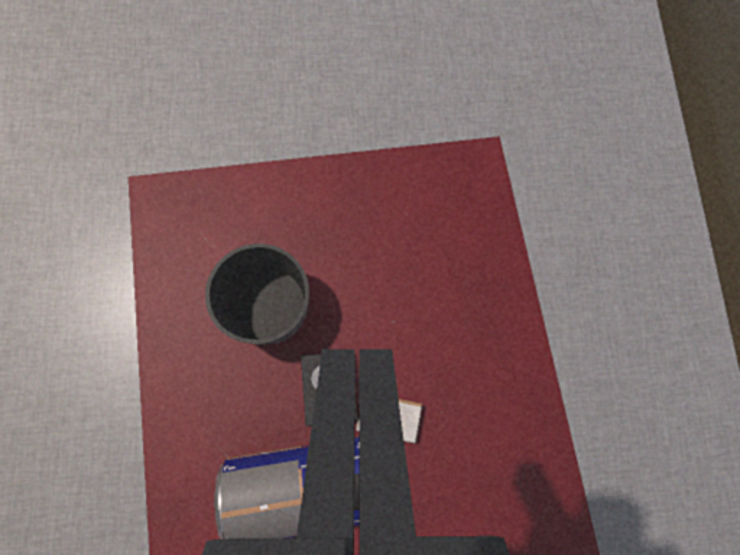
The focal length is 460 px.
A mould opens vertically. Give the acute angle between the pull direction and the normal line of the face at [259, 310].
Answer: 0°
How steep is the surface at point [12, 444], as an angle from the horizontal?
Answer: 0°
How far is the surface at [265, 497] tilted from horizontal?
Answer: 9°
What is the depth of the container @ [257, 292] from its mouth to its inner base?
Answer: 62 mm
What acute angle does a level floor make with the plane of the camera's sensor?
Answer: 13°
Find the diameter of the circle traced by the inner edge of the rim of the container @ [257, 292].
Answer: 76 mm
